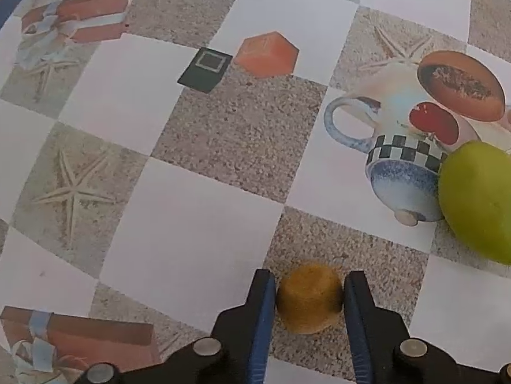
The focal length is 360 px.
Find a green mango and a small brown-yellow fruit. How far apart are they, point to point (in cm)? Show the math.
Green mango: pixel (487, 210), depth ~ 12.0 cm
Small brown-yellow fruit: pixel (308, 306), depth ~ 12.0 cm
Gap across the image ~ 7.5 cm
Depth gap = 12.0 - 12.0 = 0.0 cm
Straight-line distance = sqrt(gap across the image**2 + depth gap**2) = sqrt(7.5**2 + 0.0**2) = 7.5 cm
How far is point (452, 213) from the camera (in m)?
0.131
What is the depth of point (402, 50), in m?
0.174
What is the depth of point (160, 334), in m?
0.129
